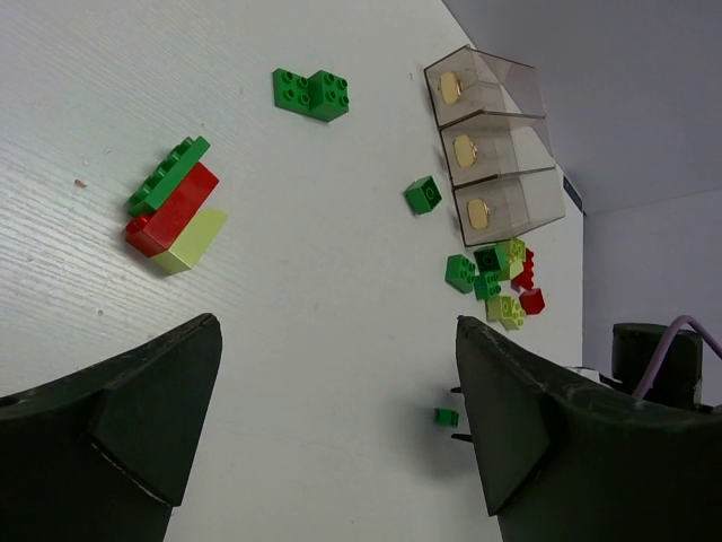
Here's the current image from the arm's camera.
Moving the small dark green lego near [422, 194] only sideways to close the gap with the long green brick near [184, 157], does it go left or right? Left.
To come at the small dark green lego near [422, 194] from its side facing the gripper, should you approach it from its left or right, in the camera's view? Left.
